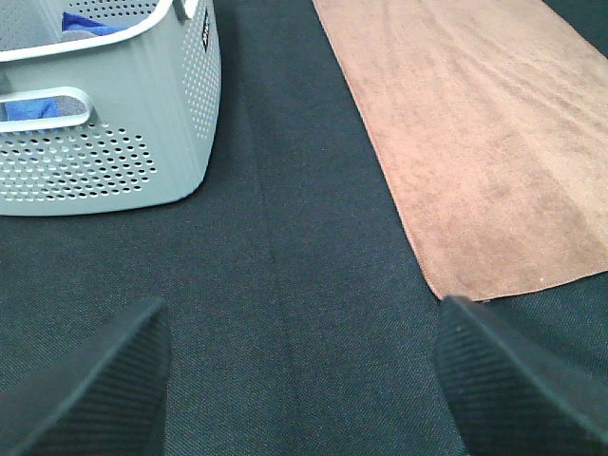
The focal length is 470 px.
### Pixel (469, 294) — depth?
Approximately 384 mm.

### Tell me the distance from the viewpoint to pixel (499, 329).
Around 99 mm.

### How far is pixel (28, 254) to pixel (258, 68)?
Close to 335 mm.

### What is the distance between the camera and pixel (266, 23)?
Somewhere near 667 mm.

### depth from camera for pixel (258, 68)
About 594 mm.

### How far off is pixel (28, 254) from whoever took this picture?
It's about 416 mm away.

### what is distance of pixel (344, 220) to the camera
433 mm from the camera.

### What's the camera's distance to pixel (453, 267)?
Estimated at 403 mm.

